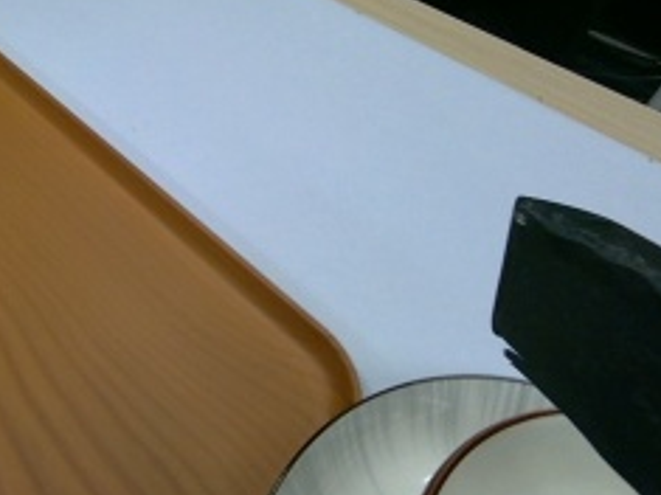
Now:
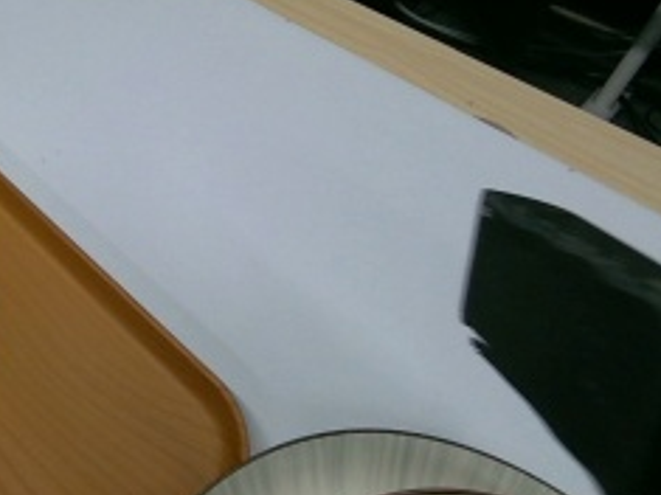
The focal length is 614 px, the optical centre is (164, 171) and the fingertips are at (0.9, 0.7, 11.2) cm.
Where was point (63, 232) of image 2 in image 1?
[163, 190]
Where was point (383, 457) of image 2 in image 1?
[499, 399]
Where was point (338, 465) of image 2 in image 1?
[453, 406]
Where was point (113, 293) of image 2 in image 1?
[217, 248]
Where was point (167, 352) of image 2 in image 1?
[272, 305]
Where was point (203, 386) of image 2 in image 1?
[311, 337]
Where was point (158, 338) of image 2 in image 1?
[264, 291]
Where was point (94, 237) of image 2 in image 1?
[188, 200]
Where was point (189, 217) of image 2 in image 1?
[279, 187]
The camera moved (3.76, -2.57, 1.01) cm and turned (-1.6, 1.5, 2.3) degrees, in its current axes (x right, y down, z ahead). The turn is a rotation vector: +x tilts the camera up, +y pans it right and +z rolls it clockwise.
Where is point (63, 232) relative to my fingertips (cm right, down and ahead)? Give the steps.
In image 1: (163, 190)
Lens distortion: small
With the camera's turn undone = (163, 190) rotated by (1.6, -1.5, -2.3) degrees = (147, 173)
Shift in x = 147 - 63 = 84 px
Pixels from centre = 147 - 164 = -17 px
Depth = (focal length · move right - pixels from centre · move ahead) / shift = (614 · 3.76 - (-17) · 1.01) / 84 = (2308.64 - (-17.17)) / 84 = 2325.81 / 84 = 27.7 cm
Right of the camera = (x - centre x) · depth / focal length = (63 - 164) · 27.7 / 614 = -4.6 cm
Down from the camera = (y - centre y) · depth / focal length = (232 - 171) · 27.7 / 614 = 2.8 cm
From the fingertips = (right, down, depth) - fingertips = (-4.6, 2.8, 27.7) - (0.9, 0.7, 11.2) = (-5.5, 2.1, 16.5) cm
Would the fingertips close on that exact spot? no
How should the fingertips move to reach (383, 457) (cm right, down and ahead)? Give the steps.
In image 1: (499, 399)
Lens distortion: small
With the camera's turn undone = (499, 399) rotated by (1.6, -1.5, -2.3) degrees = (484, 364)
Shift in x = 484 - 383 = 101 px
Pixels from centre = 484 - 164 = 320 px
Depth = (focal length · move right - pixels from centre · move ahead) / shift = (614 · 3.76 - 320 · 1.01) / 101 = (2308.64 - 323.2) / 101 = 1985.44 / 101 = 19.7 cm
Right of the camera = (x - centre x) · depth / focal length = (383 - 164) · 19.7 / 614 = 7.0 cm
Down from the camera = (y - centre y) · depth / focal length = (457 - 171) · 19.7 / 614 = 9.2 cm
From the fingertips = (right, down, depth) - fingertips = (7.0, 9.2, 19.7) - (0.9, 0.7, 11.2) = (6.1, 8.5, 8.5) cm
Would the fingertips close on that exact spot? no
